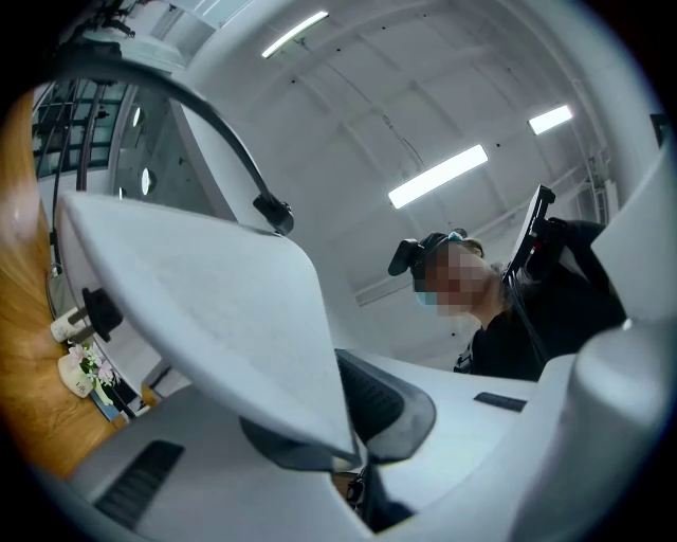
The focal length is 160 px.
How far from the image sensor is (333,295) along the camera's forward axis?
2320 millimetres

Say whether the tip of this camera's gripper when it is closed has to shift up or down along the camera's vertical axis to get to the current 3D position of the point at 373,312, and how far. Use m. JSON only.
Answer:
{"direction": "down", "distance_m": 0.621}

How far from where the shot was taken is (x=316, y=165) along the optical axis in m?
2.247

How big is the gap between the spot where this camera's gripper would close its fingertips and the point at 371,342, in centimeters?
267.8

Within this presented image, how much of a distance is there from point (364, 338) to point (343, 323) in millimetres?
480

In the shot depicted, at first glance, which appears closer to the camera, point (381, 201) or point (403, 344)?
point (381, 201)

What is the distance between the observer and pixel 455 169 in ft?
3.742

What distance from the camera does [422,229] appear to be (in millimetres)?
2034

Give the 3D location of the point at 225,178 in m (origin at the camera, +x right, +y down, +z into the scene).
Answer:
(-1.206, -1.005, 1.376)

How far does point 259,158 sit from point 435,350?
4.519 metres

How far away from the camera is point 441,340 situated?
233.2 cm

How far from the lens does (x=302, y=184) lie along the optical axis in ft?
7.829

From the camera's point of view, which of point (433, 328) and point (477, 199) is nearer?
point (477, 199)

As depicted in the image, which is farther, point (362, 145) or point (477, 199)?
point (362, 145)

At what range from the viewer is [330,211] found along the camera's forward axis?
94.70 inches

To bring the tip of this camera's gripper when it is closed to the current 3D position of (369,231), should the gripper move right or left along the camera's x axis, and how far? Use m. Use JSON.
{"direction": "right", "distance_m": 0.479}

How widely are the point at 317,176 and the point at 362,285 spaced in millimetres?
1897

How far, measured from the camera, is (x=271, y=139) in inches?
86.79

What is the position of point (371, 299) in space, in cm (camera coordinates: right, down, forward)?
(54.1, 44.0, 244.3)

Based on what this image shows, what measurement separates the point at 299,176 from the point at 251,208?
47.90 inches

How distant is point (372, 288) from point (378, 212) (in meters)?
1.143

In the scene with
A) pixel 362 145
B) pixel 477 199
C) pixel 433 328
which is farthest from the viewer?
pixel 433 328

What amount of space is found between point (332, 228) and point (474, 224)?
2086 millimetres

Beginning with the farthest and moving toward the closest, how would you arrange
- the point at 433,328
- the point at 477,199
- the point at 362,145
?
the point at 433,328 > the point at 362,145 > the point at 477,199

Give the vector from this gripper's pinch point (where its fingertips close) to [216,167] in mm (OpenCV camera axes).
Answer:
(-1309, -1167, 1183)

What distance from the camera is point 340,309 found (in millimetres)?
2319

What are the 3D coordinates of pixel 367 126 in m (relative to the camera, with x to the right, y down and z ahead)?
(0.445, -2.125, 1.845)
